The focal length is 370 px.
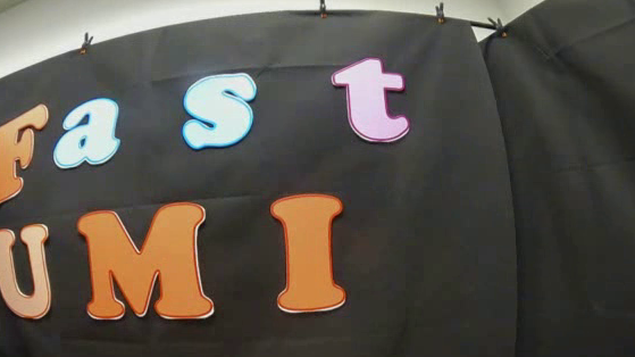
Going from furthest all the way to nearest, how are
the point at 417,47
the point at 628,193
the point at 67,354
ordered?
the point at 417,47 → the point at 67,354 → the point at 628,193

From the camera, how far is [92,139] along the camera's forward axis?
88.8cm

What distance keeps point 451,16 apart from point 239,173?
95.5cm

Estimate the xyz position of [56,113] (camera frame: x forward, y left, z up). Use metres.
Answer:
(0.901, 0.800, 0.292)

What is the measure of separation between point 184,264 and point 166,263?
0.048 m

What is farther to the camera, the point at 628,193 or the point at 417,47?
the point at 417,47

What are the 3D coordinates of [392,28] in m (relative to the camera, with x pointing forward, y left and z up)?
(1.040, -0.220, 0.549)

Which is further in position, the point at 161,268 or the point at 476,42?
the point at 476,42

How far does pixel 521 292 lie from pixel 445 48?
859 millimetres

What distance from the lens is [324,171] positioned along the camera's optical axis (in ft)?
2.951

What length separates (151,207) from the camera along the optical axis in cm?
83.9

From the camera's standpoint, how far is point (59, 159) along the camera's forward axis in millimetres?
865

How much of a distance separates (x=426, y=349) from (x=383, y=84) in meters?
0.819

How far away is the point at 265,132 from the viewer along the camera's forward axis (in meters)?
0.913

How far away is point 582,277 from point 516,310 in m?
0.249

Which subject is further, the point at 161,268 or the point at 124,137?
the point at 124,137

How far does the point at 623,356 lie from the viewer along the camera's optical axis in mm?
467

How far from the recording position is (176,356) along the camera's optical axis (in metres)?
0.751

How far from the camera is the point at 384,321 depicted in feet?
2.664

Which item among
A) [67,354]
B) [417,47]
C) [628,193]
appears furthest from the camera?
[417,47]

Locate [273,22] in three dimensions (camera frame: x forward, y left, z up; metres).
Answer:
(1.021, 0.137, 0.558)

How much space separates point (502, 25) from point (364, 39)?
51.1cm

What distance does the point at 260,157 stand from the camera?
89.3 centimetres
